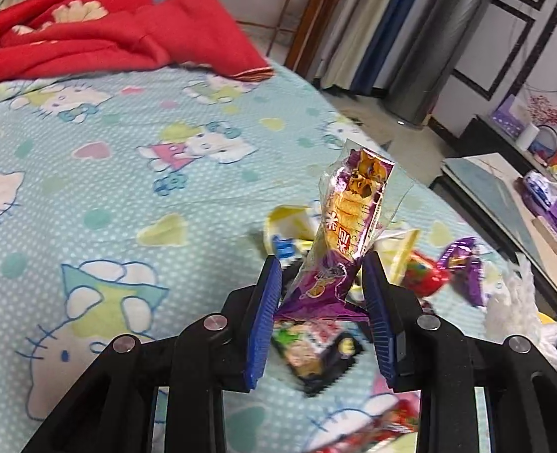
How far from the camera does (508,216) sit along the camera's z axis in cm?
75.2

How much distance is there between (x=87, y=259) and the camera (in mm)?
175

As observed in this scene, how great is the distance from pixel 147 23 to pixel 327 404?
0.48 m

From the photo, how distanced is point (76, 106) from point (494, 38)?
8.542ft

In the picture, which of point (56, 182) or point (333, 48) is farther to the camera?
point (333, 48)

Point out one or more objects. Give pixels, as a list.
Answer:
- red blanket (69, 39)

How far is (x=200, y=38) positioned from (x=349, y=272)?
1.339ft

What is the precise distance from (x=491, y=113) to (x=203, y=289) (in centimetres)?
242.9

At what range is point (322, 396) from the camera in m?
0.17

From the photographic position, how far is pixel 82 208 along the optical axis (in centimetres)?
19.9

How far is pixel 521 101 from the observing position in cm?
157.3

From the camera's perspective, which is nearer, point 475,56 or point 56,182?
point 56,182

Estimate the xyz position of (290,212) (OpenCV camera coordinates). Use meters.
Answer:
(0.008, -0.010, 0.214)

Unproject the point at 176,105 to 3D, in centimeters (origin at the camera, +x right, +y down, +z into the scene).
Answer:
(-12.4, -13.9, 33.2)

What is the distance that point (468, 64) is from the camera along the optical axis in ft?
6.03

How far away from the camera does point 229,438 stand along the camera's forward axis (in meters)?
0.14

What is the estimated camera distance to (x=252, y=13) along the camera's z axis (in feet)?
5.14

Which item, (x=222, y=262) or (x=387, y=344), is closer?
(x=387, y=344)
